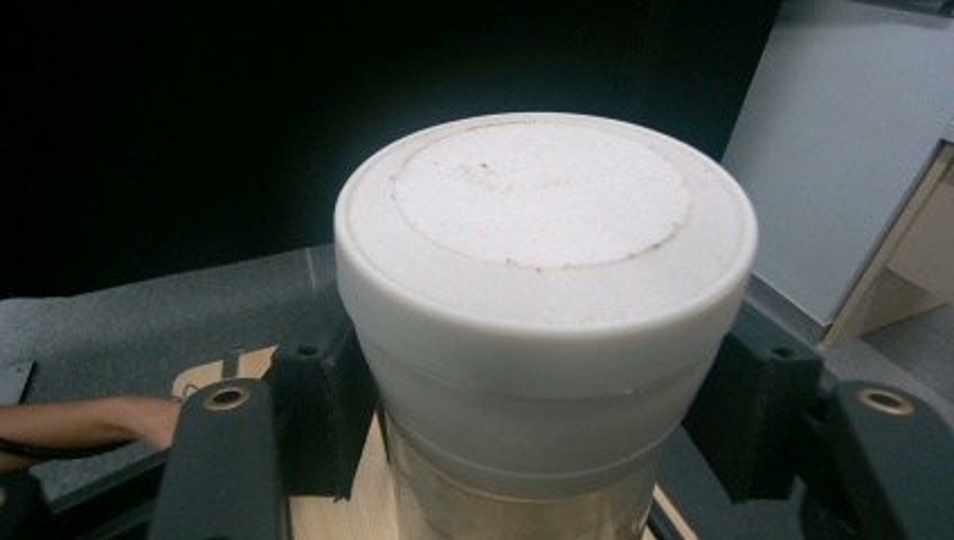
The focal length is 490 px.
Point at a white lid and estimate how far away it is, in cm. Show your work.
Pixel: (534, 219)
Edges: (338, 221), (754, 221)
Span in the image = 754 - 338 = 416 px
Physical span ≈ 5.6 cm
Depth = focal length * physical span / span in the image = 490 * 5.6 / 416 = 6.6 cm
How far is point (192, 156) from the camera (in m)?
1.305
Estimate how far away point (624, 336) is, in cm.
5.2
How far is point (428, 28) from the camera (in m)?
1.268
